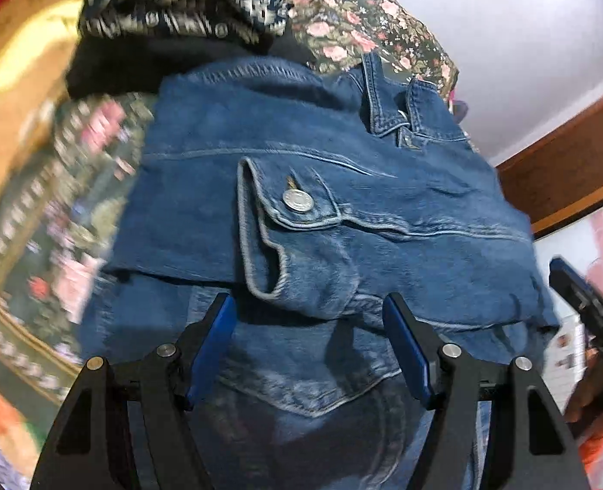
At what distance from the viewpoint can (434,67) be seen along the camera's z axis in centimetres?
57.3

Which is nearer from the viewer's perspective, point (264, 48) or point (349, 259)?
point (349, 259)

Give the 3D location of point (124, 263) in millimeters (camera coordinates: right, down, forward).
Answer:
(-106, 13, 133)

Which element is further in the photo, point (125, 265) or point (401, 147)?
point (401, 147)

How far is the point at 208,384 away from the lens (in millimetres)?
76

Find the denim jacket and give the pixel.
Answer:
[309, 219]

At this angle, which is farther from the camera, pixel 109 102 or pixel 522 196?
pixel 522 196

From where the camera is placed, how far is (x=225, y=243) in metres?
0.15

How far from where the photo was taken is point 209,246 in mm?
148

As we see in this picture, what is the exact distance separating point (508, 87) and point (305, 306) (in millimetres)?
2108

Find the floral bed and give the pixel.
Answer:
[352, 17]

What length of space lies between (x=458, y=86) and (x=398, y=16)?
4.131 ft

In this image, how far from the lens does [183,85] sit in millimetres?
200

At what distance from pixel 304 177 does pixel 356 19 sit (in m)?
0.58

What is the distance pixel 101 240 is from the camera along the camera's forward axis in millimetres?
166

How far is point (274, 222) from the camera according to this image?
0.488ft

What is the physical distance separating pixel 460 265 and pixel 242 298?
0.16m

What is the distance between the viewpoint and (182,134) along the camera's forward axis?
19.5cm

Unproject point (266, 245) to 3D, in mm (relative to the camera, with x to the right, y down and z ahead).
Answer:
(-19, 0, 143)
